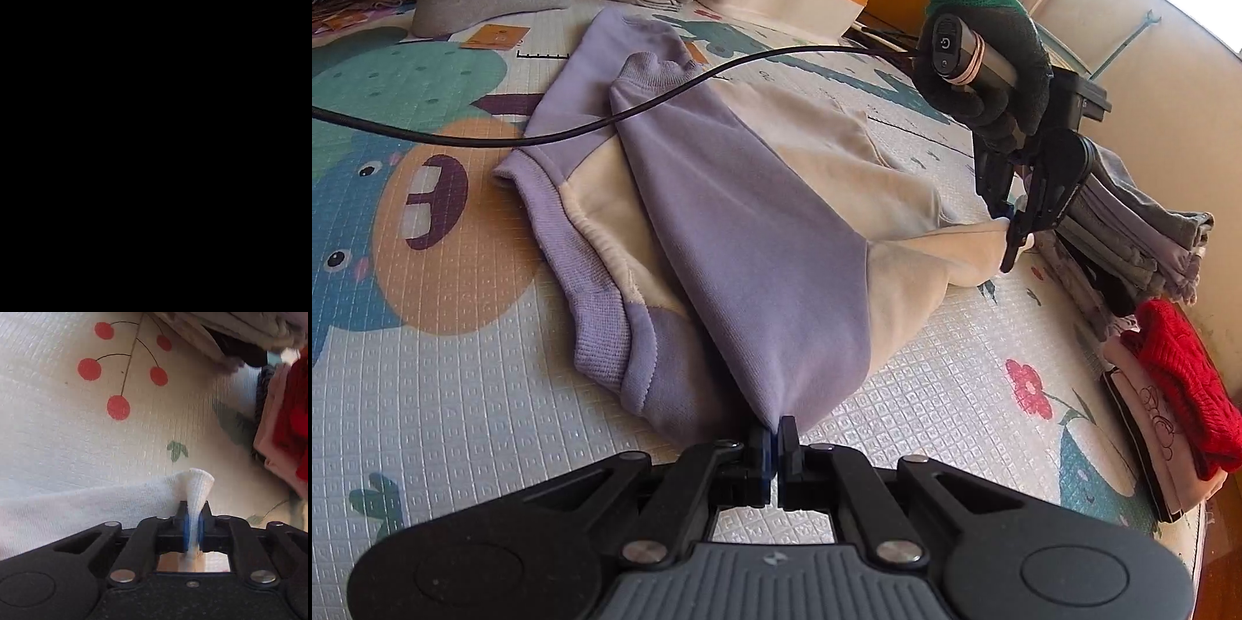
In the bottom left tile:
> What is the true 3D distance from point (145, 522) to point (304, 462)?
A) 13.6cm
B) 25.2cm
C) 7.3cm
B
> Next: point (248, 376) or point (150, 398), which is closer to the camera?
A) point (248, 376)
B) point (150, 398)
B
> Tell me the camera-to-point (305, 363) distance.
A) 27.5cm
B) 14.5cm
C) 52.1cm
A
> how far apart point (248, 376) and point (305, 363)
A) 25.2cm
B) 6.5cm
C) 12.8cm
C
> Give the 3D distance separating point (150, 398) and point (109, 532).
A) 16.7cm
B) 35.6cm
A
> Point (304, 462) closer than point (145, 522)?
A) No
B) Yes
A
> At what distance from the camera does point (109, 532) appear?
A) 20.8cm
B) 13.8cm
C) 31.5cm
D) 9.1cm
D
